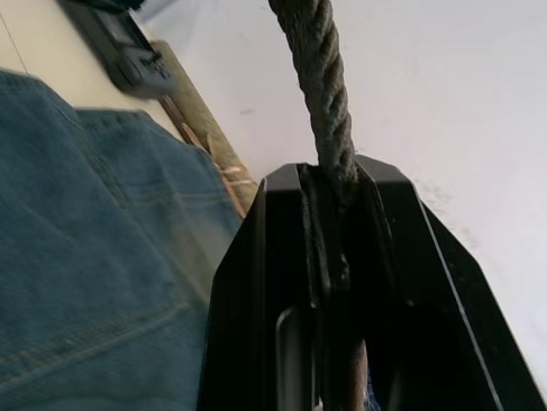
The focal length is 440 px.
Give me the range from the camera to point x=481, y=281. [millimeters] Somewhere near 62 mm.
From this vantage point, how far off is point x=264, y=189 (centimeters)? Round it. Its depth is about 8 cm.
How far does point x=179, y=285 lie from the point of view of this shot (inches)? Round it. Point x=179, y=285 sits about 12 in away.
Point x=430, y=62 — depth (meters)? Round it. About 0.60 m from the camera.
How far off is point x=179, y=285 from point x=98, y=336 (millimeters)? About 97 mm.
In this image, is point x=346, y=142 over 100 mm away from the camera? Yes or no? no
